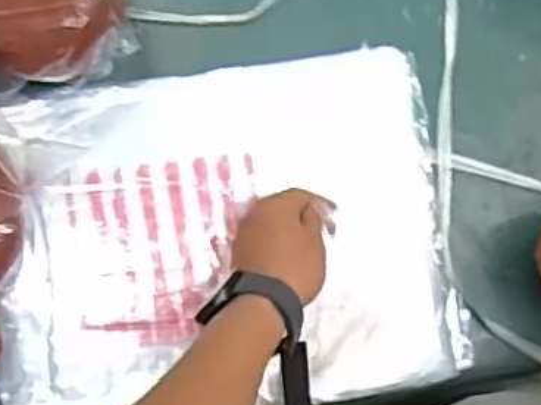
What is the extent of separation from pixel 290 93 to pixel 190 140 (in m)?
0.101

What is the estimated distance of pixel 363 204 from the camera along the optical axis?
0.762 metres

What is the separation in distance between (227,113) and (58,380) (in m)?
0.275

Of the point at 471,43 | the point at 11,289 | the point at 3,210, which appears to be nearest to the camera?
the point at 3,210

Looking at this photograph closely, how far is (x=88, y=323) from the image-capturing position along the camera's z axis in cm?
71.8

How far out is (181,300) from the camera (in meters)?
0.732

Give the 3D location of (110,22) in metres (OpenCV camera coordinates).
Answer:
(-0.123, -0.139, 0.647)

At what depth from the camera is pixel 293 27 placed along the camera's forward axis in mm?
775

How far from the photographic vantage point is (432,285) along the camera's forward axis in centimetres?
75.5

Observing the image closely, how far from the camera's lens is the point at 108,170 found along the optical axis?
735 millimetres

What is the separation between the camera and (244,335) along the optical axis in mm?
541

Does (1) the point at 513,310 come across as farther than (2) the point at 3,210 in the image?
Yes

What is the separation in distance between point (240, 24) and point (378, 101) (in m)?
0.146

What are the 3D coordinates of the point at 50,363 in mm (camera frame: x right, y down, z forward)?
(-188, 138, 709)

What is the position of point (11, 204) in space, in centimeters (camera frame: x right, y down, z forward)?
(-20.0, 0.2, 64.2)

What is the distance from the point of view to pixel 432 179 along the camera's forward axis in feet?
2.513

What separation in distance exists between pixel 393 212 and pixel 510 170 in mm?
119

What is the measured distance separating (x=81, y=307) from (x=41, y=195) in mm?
103

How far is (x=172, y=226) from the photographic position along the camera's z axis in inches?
28.99

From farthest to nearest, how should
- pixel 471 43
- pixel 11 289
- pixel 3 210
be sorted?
pixel 471 43, pixel 11 289, pixel 3 210

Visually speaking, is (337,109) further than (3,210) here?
Yes

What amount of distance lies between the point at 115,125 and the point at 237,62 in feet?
0.412

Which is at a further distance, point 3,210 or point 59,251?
point 59,251
